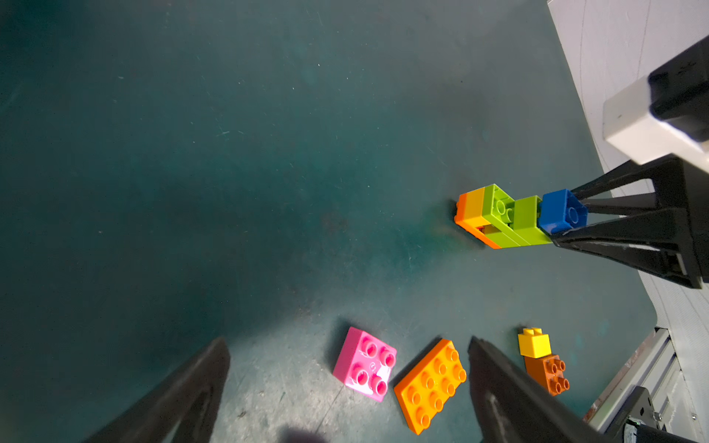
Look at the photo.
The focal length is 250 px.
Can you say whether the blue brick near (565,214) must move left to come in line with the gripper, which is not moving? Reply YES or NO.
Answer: YES.
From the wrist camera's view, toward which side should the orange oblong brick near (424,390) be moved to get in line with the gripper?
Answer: Left.
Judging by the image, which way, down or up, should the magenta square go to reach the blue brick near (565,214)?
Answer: Up.
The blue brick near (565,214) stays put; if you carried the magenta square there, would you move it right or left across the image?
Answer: Right.
